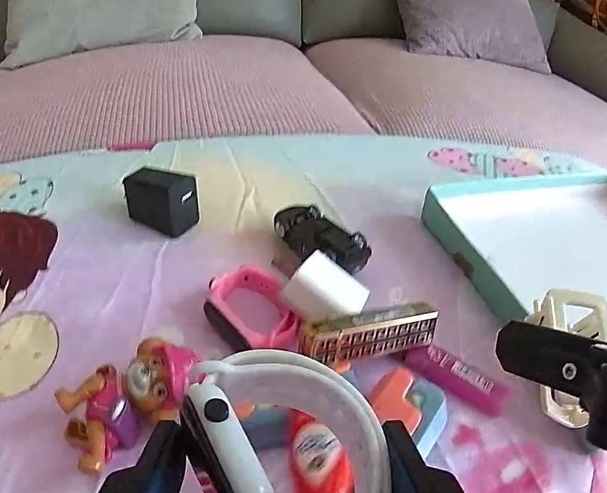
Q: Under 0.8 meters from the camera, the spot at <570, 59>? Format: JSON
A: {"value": false}
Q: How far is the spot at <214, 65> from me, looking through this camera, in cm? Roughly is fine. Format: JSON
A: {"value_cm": 66}
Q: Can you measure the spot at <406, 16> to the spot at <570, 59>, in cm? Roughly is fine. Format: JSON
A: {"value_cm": 55}
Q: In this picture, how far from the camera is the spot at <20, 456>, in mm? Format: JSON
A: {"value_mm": 177}
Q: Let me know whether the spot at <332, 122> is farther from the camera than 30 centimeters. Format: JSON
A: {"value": true}
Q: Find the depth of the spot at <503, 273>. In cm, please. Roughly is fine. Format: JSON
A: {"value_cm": 32}
